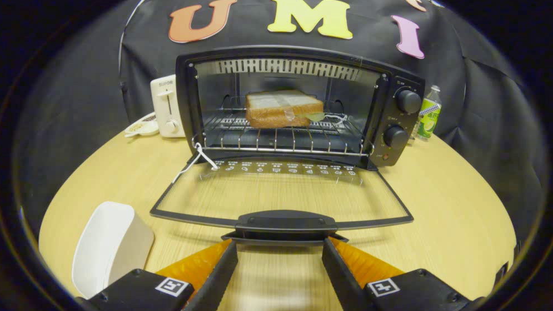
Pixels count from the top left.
Of the two, the black toaster oven at (x=355, y=62) and the point at (x=256, y=266), the farther is the black toaster oven at (x=355, y=62).
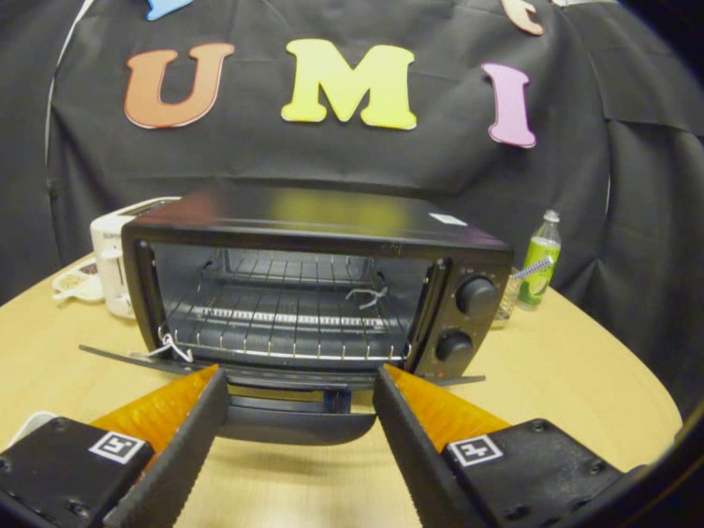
Of the two, the counter at (x=543, y=383) and the point at (x=207, y=71), the farther is the point at (x=207, y=71).
